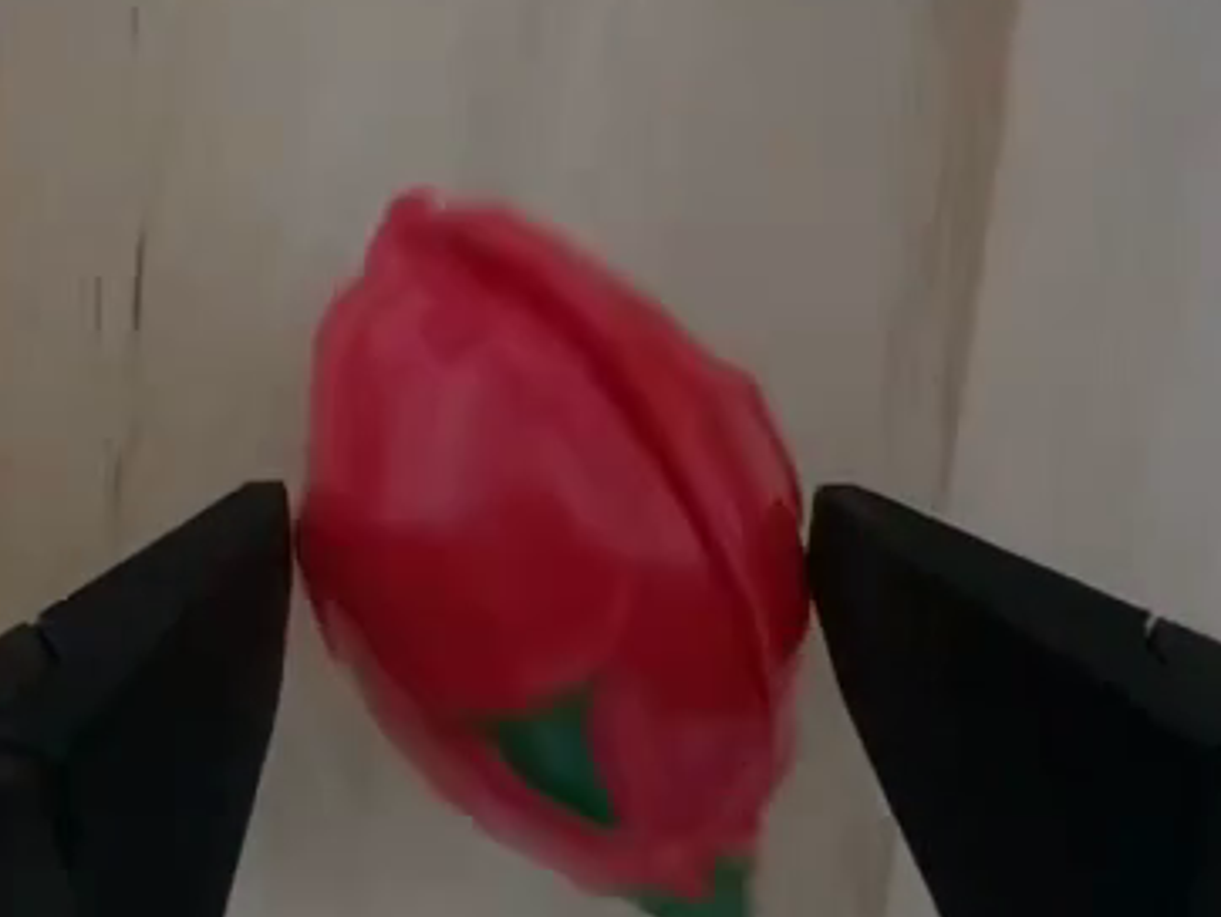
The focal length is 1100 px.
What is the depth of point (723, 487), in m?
0.098
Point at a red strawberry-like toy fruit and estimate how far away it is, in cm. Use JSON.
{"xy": [548, 598], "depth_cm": 9.5}
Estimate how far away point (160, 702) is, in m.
0.073
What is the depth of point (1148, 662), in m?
0.067
